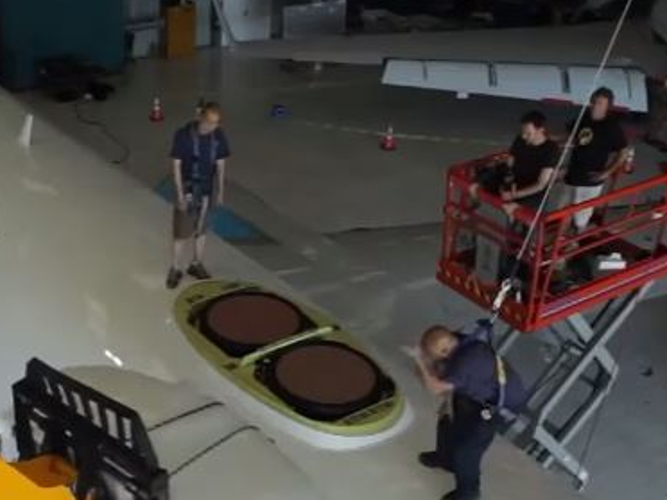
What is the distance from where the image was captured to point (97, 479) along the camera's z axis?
4351mm

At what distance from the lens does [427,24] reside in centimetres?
2968

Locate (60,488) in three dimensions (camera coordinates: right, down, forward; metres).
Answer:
(-1.22, 1.06, 4.31)

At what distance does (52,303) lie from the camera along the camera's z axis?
783cm

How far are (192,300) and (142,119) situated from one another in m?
15.8

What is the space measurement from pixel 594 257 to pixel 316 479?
4457 mm

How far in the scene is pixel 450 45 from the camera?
71.2 feet

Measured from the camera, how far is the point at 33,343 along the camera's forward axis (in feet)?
25.1

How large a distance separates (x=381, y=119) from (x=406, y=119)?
23.0 inches

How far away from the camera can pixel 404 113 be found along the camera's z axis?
2404cm

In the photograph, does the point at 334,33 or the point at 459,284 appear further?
the point at 334,33

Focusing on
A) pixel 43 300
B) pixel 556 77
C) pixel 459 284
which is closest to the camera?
pixel 43 300

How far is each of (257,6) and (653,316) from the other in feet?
53.6

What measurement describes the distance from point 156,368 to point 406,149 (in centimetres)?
1548

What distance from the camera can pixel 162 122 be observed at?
22369 millimetres

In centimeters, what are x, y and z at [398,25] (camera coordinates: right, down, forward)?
(179, -625, 2942)

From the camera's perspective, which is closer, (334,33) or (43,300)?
(43,300)

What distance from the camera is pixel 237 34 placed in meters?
28.2

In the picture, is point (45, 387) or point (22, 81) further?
point (22, 81)

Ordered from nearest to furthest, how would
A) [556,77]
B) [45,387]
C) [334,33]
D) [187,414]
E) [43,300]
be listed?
[45,387] → [187,414] → [43,300] → [556,77] → [334,33]

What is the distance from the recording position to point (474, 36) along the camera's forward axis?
2240 centimetres

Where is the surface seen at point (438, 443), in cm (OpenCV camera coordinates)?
(65, 122, 626)

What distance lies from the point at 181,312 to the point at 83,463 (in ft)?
9.45
